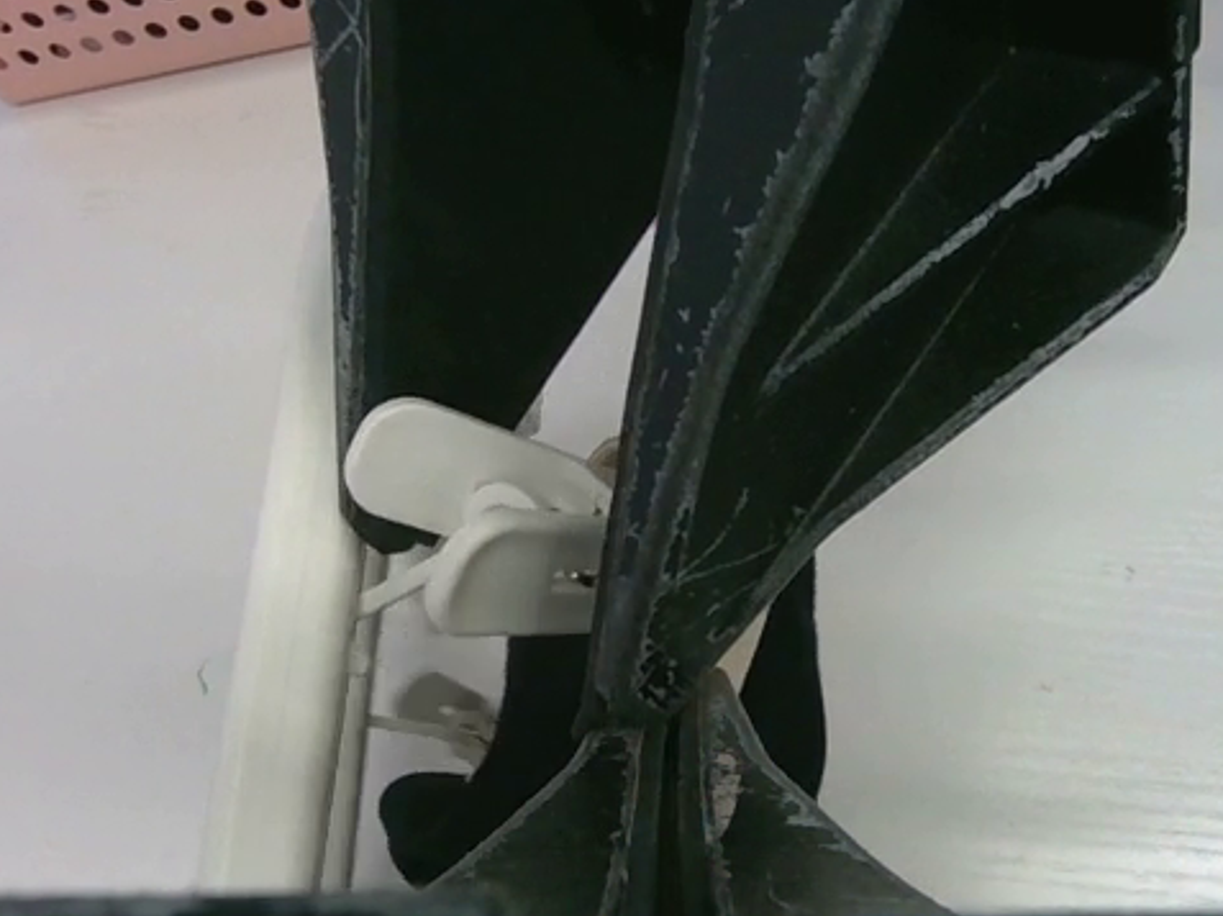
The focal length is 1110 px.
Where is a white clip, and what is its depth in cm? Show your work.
Location: (444, 473)
Opposite edges: (452, 633), (486, 423)
Span in the image = √((486 - 452)² + (633 - 423)²) = 213 px
Real span ≈ 2.5 cm
Distance = focal length · real span / span in the image = 1110 · 2.5 / 213 = 13.0 cm
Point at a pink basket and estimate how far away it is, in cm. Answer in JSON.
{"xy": [73, 11], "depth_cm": 44.1}
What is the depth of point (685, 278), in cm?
9.3
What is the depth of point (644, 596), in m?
0.104
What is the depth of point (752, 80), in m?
0.084
